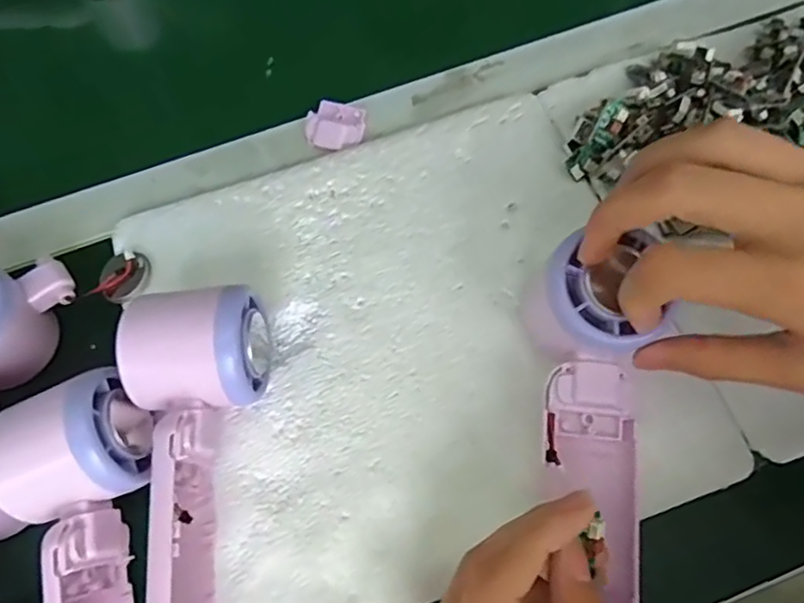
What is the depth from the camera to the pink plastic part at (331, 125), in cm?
38.5
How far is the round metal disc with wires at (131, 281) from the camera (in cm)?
33.1
